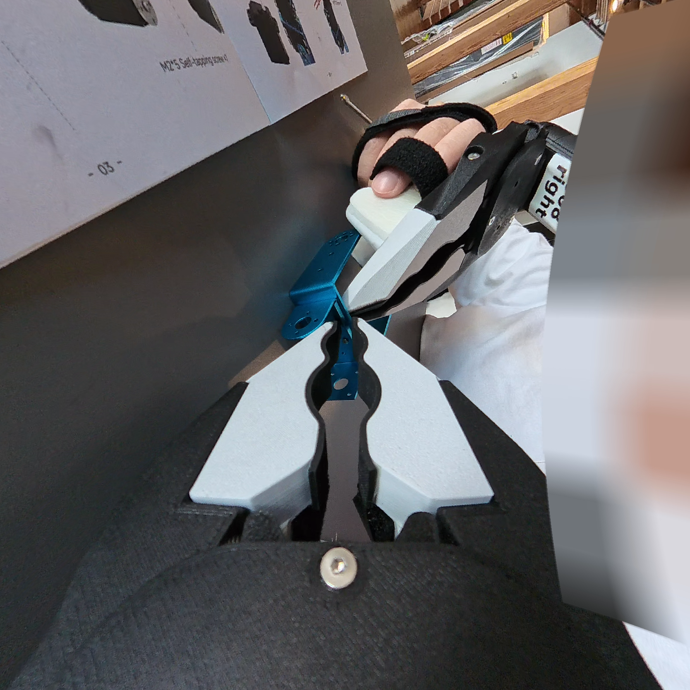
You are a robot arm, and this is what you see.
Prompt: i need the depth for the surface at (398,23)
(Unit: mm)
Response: about 4152mm

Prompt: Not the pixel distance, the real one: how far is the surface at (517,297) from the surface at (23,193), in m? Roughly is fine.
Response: about 0.38m

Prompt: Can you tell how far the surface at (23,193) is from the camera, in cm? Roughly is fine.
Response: about 7cm

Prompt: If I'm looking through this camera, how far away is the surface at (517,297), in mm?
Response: about 343mm

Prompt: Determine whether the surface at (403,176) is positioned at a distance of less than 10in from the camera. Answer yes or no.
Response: yes

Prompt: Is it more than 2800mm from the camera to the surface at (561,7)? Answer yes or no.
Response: yes

